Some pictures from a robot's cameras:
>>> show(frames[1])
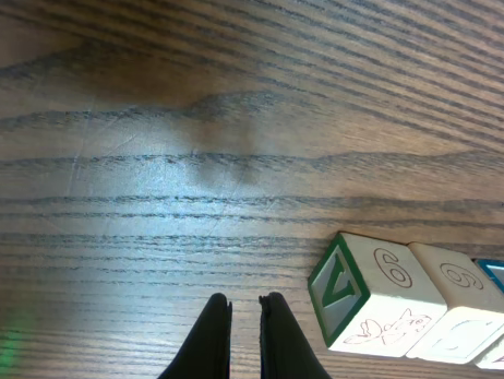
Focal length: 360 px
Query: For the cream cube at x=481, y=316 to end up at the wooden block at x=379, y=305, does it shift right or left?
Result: Left
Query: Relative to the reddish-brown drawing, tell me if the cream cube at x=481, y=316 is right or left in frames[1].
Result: Right
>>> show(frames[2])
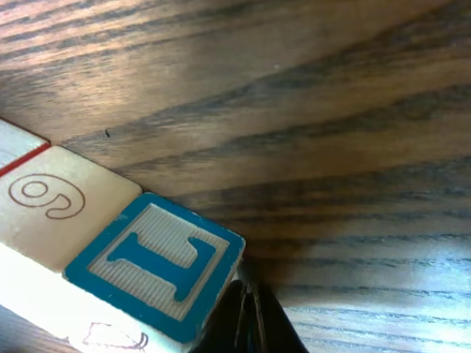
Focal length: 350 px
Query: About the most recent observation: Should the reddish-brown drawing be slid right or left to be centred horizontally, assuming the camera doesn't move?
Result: Right
